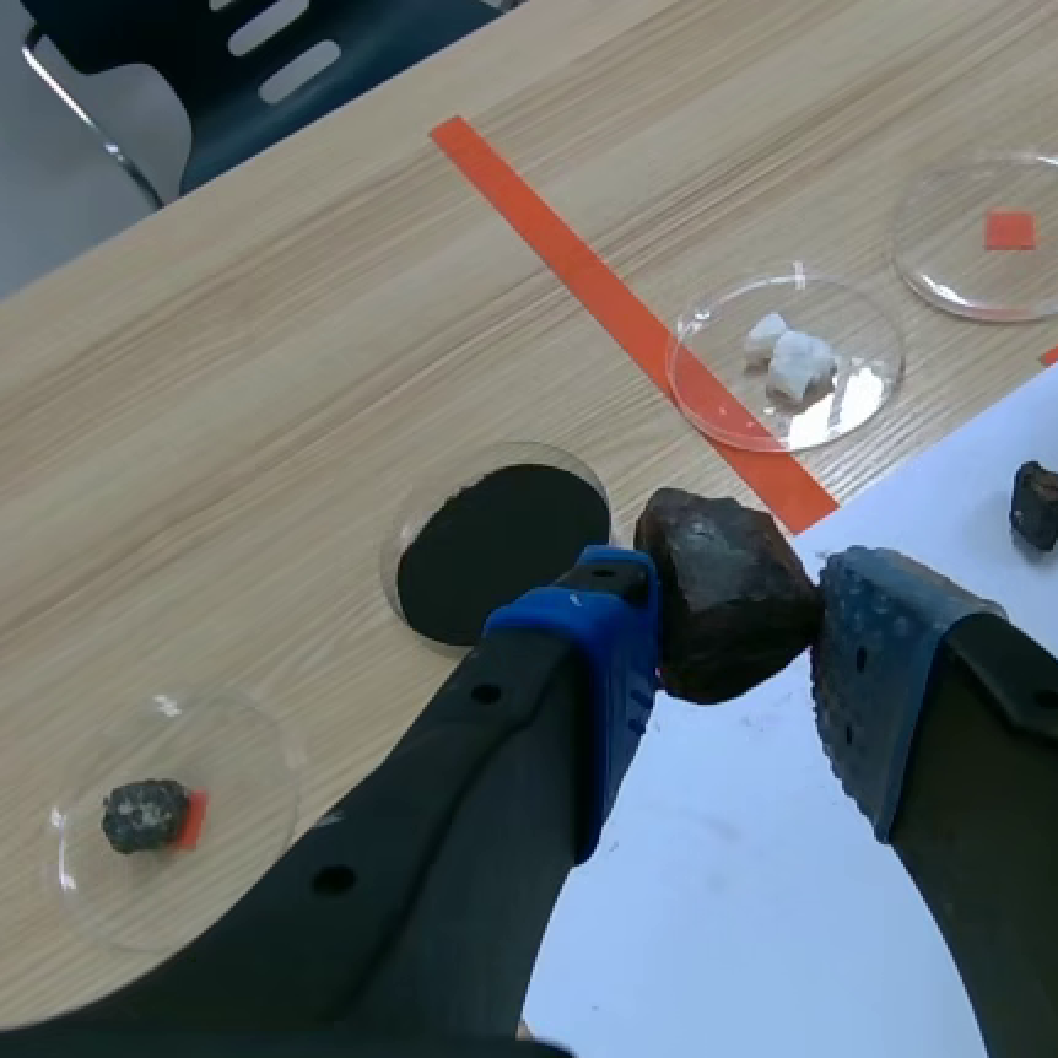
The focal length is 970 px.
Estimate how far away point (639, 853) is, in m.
0.298
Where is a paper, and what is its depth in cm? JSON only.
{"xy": [749, 983], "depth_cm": 27.3}
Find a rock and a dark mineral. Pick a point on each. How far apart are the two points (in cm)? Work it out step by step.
Rock: pixel (1044, 497), depth ≈ 30.7 cm
Dark mineral: pixel (143, 811), depth ≈ 31.6 cm
Difference across the image ≈ 31.0 cm
Depth difference = 31.6 − 30.7 = 0.9 cm
Straight-line distance = √(difference across the image² + depth difference²) = √(31.0² + 0.9²) = 31.0 cm
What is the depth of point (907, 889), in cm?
27.7
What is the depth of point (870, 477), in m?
0.348
